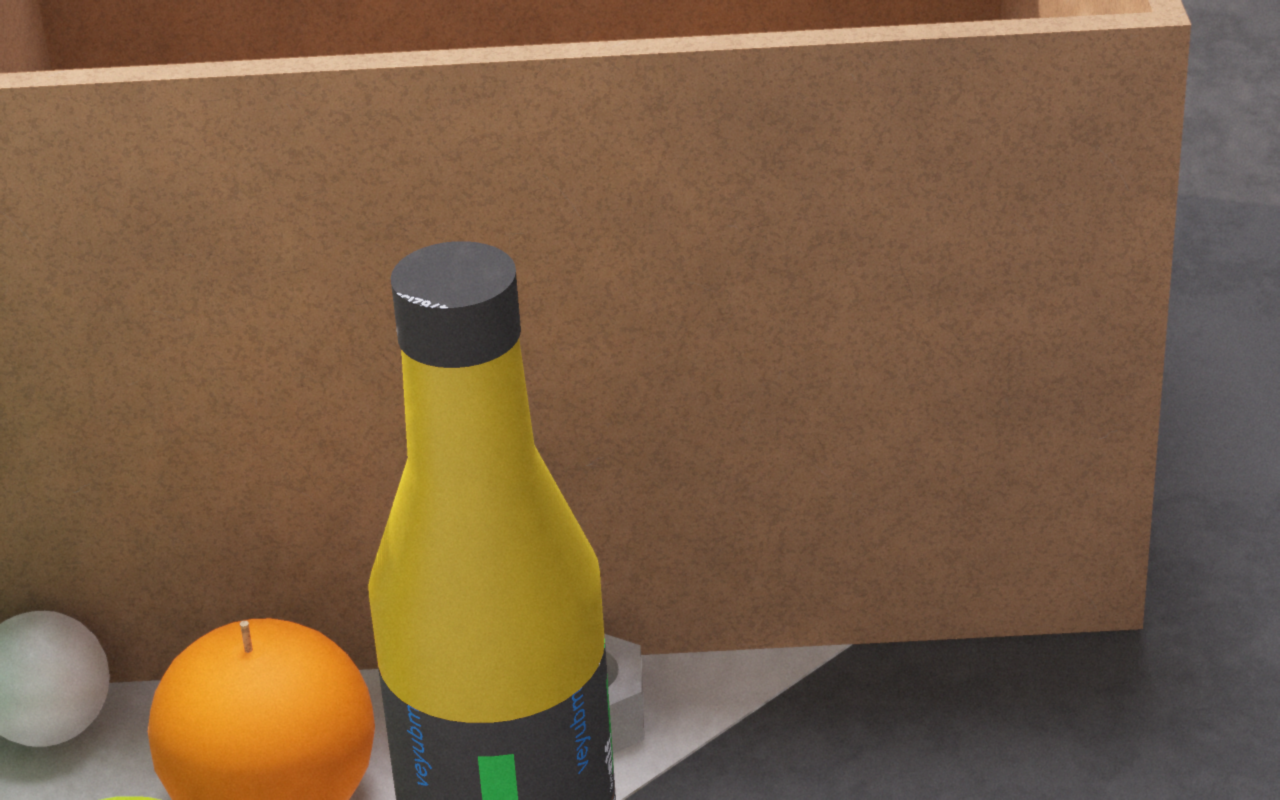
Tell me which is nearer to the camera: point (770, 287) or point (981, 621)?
point (770, 287)

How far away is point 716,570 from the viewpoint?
33.63 inches

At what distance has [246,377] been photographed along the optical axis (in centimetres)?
80.7

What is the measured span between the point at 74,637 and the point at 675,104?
10.14 inches

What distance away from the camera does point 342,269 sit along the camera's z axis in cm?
78.6

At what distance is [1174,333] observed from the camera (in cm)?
101.6

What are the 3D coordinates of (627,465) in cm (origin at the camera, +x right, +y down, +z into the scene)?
(-0.4, 2.0, 83.0)

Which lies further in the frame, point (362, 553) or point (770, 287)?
point (362, 553)

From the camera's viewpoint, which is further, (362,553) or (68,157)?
(362,553)

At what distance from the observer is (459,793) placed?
0.69m

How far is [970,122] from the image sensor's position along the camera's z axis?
30.06 inches

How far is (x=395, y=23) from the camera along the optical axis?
3.486 feet

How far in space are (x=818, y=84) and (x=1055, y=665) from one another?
0.22m

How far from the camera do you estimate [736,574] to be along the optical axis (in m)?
0.85

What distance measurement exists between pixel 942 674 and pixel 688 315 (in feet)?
0.51

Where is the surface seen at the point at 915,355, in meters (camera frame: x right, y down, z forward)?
(0.084, -0.014, 0.809)

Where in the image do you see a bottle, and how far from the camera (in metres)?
[483, 562], 0.658 metres
